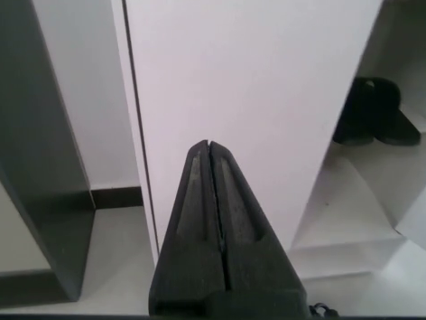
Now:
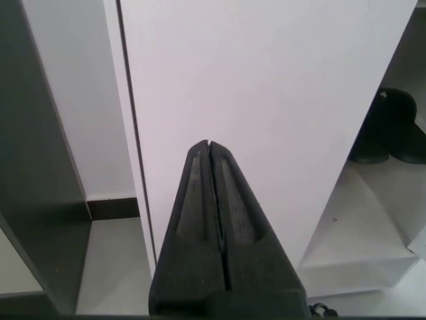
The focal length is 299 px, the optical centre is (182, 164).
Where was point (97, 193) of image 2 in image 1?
[101, 183]
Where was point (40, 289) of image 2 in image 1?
[48, 267]
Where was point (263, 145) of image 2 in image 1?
[254, 125]
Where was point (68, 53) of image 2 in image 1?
[74, 47]
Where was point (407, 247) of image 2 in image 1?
[394, 228]
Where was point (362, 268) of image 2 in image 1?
[353, 251]
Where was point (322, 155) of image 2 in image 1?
[308, 135]
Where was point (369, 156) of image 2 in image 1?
[354, 138]
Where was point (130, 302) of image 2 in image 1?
[133, 285]
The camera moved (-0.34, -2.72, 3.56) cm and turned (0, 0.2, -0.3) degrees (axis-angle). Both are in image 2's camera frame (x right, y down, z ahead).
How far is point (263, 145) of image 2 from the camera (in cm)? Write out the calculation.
Same point in image 1: (254, 125)
Lens distortion: small
With the camera's turn undone = (254, 125) rotated by (0, -0.2, 0.3) degrees = (253, 125)
Disparity in y = 125 − 145 = -20 px
Pixels from centre = 125 − 164 = -39 px
Depth = (focal length × move down − pixels from centre × move ahead) / disparity = (299 × (-2.72) − (-39) × 3.56) / (-20) = (-813.28 − (-138.84)) / (-20) = -674.44 / (-20) = 33.7 cm
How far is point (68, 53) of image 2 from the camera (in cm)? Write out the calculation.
Same point in image 1: (74, 47)
Lens distortion: small
With the camera's turn undone = (74, 47) rotated by (0, -0.2, 0.3) degrees = (73, 46)
Disparity in y = 46 − 53 = -7 px, too small to triangulate
Estimated depth ≈ 54.6 cm
